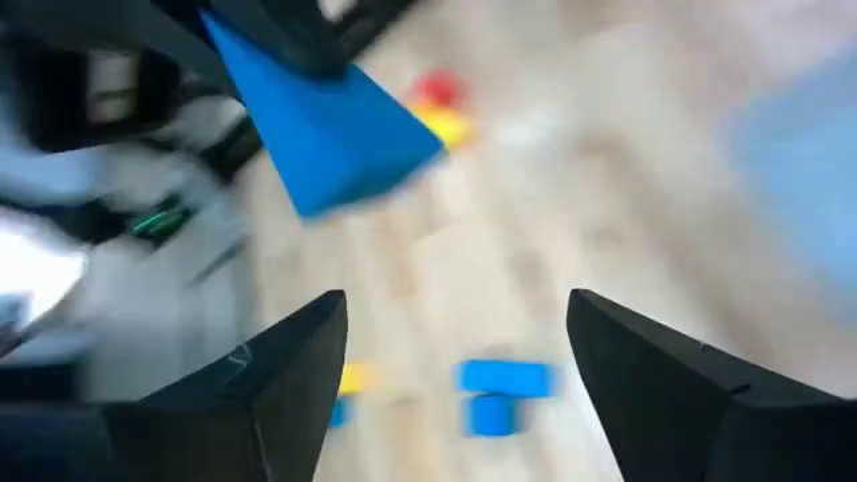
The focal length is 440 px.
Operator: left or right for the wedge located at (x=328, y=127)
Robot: left
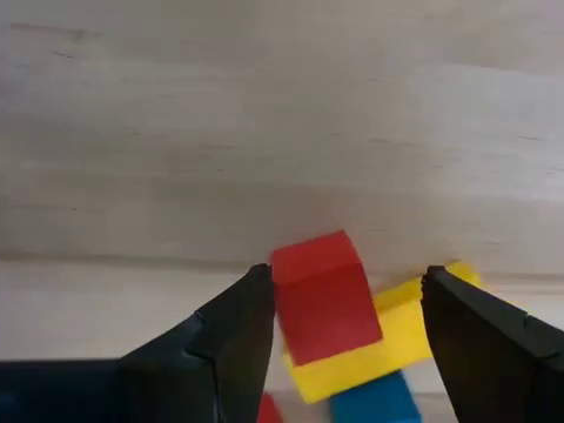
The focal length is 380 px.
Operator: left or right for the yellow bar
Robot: right
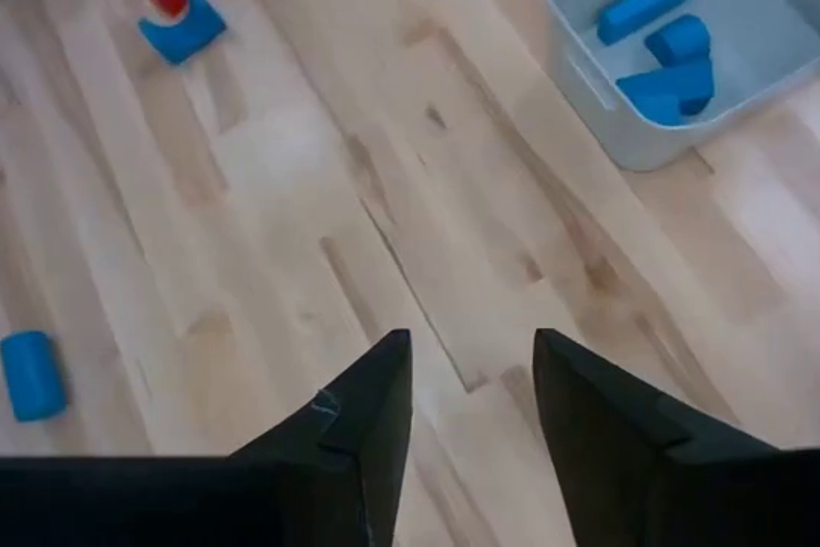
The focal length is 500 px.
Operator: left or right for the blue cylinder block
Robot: left
